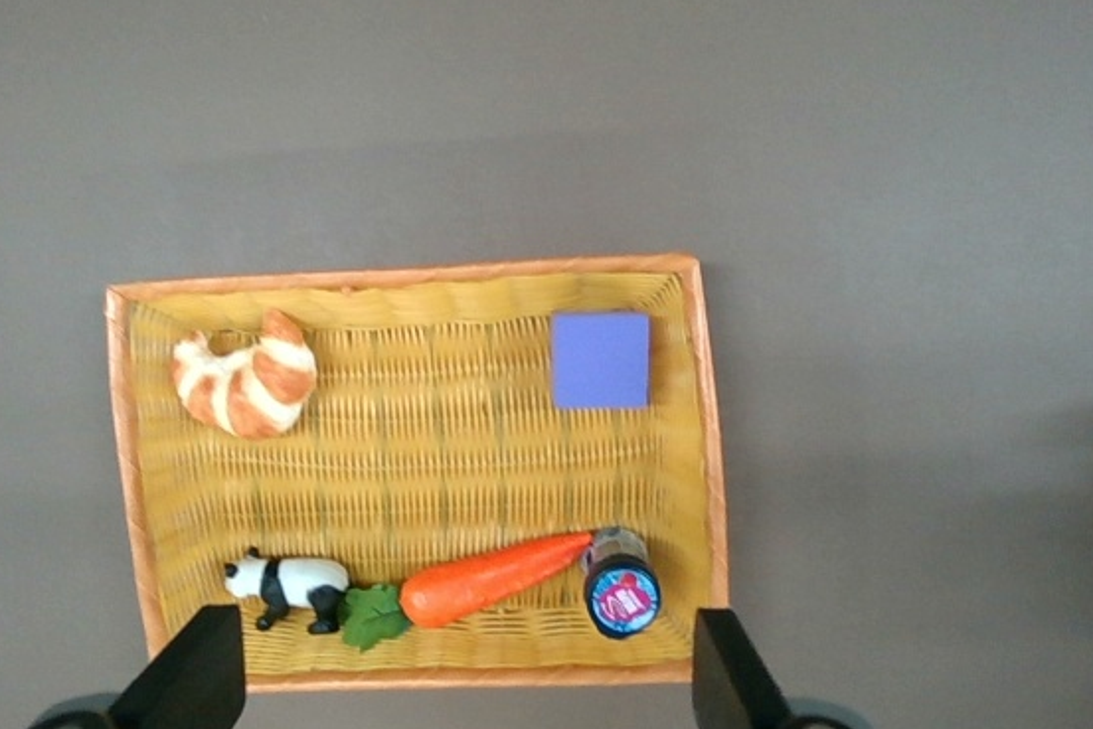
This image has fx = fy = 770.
A hand reaching in from which edge of the photo is less likely to knock the croissant, right or left?
Answer: right
Is the croissant closest to the right or left edge of the photo?
Answer: left
